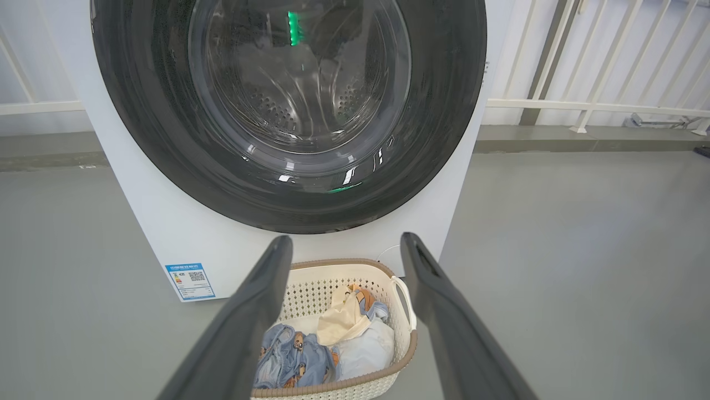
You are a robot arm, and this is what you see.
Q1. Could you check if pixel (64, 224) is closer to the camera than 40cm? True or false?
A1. false

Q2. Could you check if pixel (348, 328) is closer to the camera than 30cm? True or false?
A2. false

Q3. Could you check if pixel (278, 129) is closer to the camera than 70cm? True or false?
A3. true

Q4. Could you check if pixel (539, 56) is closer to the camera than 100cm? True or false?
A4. false

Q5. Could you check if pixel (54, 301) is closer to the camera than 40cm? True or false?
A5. false

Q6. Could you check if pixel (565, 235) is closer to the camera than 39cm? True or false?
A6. false

